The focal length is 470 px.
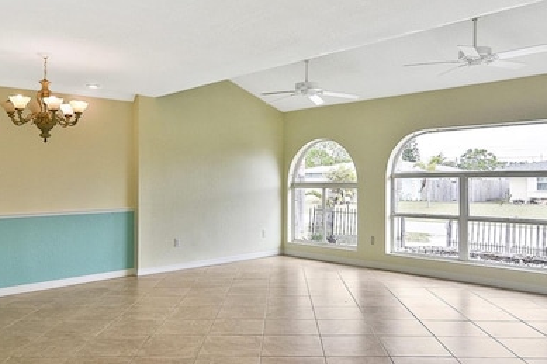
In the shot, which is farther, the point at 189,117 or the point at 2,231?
the point at 189,117

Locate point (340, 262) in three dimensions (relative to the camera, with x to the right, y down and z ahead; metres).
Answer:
(1.10, 1.30, 7.71)

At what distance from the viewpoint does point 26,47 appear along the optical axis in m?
4.09

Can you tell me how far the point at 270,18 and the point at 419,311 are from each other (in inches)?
131

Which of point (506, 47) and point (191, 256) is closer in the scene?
point (506, 47)

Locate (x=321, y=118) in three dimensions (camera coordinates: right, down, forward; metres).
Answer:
(0.81, -1.08, 7.95)

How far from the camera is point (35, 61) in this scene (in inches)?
181

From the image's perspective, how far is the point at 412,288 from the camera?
19.5ft

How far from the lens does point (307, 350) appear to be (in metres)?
3.82

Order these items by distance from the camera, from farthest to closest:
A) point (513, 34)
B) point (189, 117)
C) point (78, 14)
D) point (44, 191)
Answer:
1. point (189, 117)
2. point (44, 191)
3. point (513, 34)
4. point (78, 14)

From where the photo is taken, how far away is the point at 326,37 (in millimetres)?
3976

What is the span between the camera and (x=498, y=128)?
6.23 metres

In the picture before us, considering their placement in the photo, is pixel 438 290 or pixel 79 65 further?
pixel 438 290

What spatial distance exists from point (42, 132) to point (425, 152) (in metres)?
5.12

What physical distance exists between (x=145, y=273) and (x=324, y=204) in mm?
3267

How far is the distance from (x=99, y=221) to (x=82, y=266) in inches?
24.0

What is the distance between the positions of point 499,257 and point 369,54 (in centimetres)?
320

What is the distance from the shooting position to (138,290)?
5.75 m

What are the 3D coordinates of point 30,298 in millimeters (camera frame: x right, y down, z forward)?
(-2750, 1314, 5306)

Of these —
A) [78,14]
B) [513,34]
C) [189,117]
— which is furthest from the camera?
[189,117]

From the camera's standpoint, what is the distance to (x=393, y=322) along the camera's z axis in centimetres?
457

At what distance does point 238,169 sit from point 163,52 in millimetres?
3574

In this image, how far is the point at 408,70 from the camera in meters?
6.02
